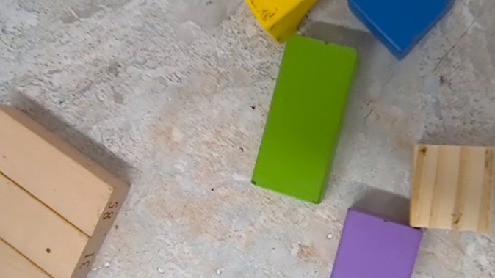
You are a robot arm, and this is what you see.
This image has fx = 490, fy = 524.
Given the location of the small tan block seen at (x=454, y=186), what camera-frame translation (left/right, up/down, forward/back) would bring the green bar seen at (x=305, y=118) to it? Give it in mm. 55 to the right; 25 down; 13 back
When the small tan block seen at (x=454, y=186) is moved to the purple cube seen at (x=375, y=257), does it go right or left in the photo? left
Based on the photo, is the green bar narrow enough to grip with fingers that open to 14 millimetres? nope
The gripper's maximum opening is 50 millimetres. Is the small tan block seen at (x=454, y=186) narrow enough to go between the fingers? yep
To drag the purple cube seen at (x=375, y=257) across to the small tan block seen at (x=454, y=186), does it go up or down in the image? up
